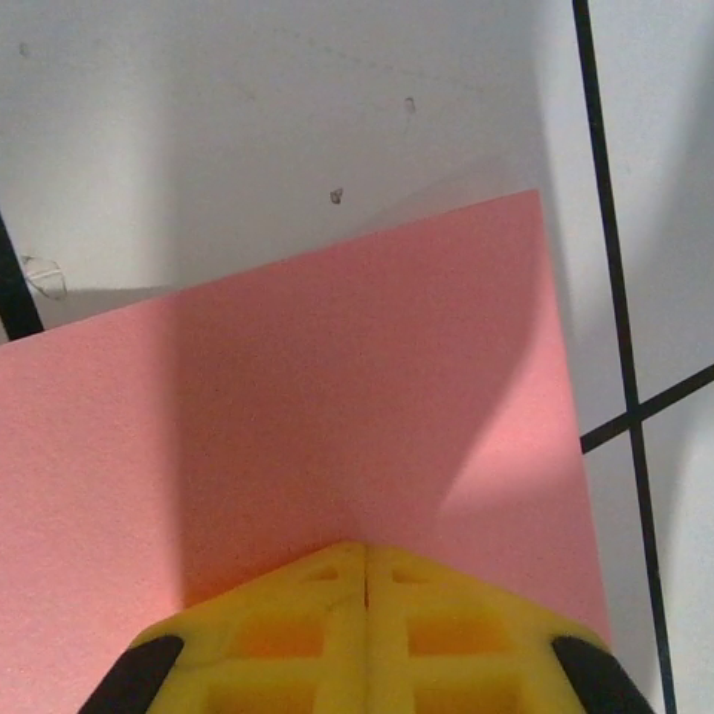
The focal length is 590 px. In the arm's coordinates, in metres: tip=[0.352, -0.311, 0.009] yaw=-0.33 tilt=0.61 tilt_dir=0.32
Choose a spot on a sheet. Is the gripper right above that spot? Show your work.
Sheet: pixel (323, 432)
Spot straight below the gripper: (356, 573)
Offset right in the picture ≈ -0.007 m
Offset up in the picture ≈ 0.025 m
Picture right, in the arm's axes = (cos(yaw), sin(yaw)) = (cos(-0.33), sin(-0.33)) = (0.946, -0.324)
Picture up, in the arm's axes = (-sin(yaw), cos(yaw)) = (0.324, 0.946)
Move = offset right × picture right + offset up × picture up = -0.007 × (0.946, -0.324) + 0.025 × (0.324, 0.946) = (0.001, 0.026) m
Goal = tip + move = (0.352, -0.311) + (0.001, 0.026) = (0.353, -0.285) m
Length of the move = √(0.001² + 0.026²) = 0.026 m
Lined up (within 0.02 m)? 0.026 ≥ 0.02, so no
